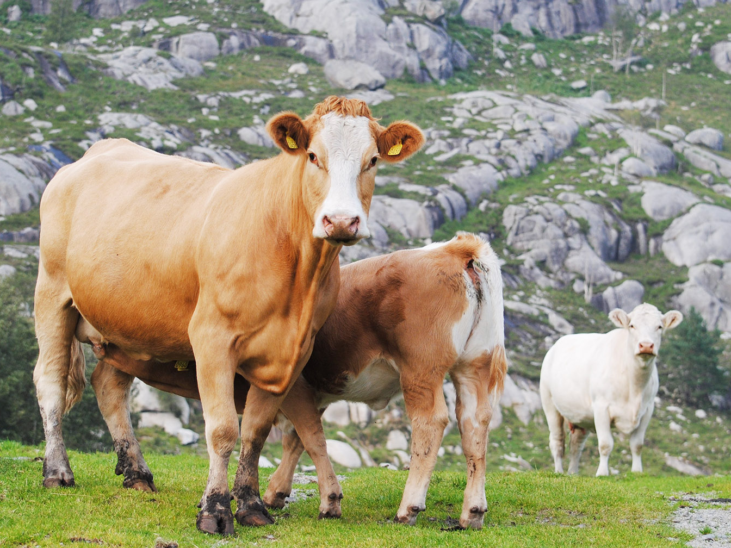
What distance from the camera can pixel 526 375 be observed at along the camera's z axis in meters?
51.3

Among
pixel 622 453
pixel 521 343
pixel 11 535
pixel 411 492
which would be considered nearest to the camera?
pixel 11 535

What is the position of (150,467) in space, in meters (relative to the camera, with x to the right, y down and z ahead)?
(-3.36, 3.04, 13.25)

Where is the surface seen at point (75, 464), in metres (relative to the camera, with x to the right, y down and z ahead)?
(-3.98, 2.62, 11.73)

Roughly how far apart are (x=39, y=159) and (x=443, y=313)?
64071 millimetres

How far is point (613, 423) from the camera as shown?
17.2m

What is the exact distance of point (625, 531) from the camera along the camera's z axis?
8491mm

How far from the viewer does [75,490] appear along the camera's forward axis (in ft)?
29.4

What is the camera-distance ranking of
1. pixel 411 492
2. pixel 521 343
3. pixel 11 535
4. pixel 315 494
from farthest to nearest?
pixel 521 343
pixel 315 494
pixel 411 492
pixel 11 535

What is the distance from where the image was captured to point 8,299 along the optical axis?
148 ft

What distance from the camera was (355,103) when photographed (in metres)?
7.60

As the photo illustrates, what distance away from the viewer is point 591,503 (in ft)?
33.9

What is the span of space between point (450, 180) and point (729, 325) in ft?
93.2

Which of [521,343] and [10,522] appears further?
[521,343]

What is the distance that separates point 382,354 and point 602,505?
3.80 metres

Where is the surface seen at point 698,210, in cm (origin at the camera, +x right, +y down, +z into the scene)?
(3140, -598, 7579)

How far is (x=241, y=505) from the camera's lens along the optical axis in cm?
809

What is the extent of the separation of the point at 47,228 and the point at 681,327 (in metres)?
58.1

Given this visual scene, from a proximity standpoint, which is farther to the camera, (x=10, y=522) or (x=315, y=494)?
(x=315, y=494)

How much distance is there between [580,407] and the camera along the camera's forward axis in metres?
17.9

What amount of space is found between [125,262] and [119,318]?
595 millimetres

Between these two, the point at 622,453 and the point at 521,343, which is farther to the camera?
the point at 521,343

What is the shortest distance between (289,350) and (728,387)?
56031mm
